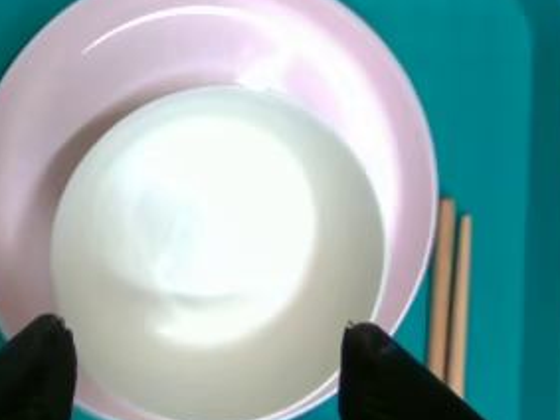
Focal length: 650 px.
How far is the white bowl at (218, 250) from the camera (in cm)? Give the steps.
True size ≈ 13.5 cm
Edges: (124, 400), (314, 115)
Size in pixels = √((314 - 124)² + (400 - 115)²) = 343 px
Distance = focal length · true size / size in pixels = 650 · 13.5 / 343 = 25.6 cm
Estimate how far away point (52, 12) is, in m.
0.259
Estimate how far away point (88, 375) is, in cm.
24.8
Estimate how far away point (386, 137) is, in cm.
27.2
